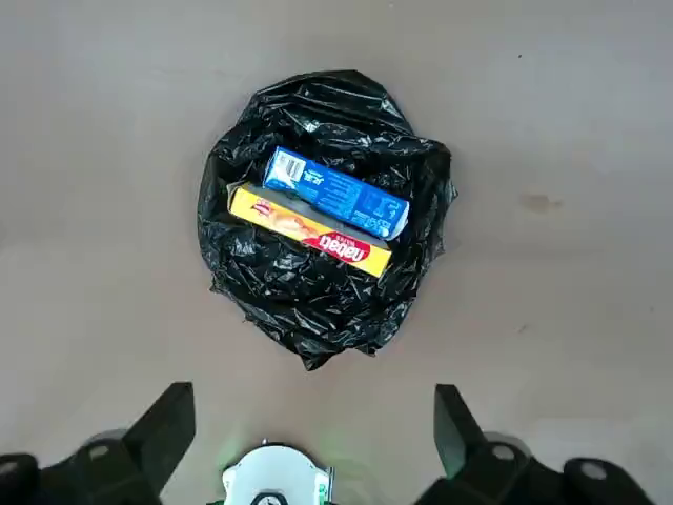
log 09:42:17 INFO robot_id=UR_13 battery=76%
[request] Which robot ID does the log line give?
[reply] The log line gives the robot ID as UR_13.
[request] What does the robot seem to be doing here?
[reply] Possibly picking up or placing packages on a bag
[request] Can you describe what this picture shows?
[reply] Seen from above, a blue pack and a yellow and red box lie on a crumpled black plastic bag on a pale surface, with dark gripper parts at the bottom edge.
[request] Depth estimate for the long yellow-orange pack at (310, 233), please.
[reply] 48.1 cm.
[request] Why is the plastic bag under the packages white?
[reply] It isn't white; the bag is black.
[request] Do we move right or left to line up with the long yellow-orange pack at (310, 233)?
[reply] Left.
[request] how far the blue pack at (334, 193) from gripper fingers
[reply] 36.8 cm.
